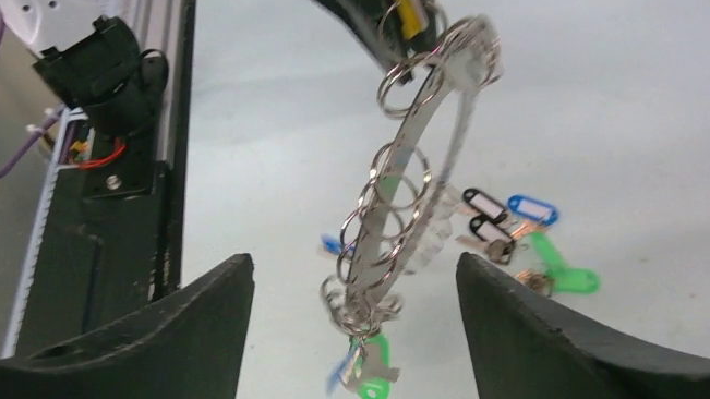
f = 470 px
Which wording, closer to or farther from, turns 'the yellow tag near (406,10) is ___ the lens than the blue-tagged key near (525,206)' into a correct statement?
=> closer to
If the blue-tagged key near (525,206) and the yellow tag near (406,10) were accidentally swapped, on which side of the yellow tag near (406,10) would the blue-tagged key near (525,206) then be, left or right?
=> left
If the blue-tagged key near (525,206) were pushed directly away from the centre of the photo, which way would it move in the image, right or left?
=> right
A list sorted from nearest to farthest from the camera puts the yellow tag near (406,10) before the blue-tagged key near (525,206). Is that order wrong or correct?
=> correct
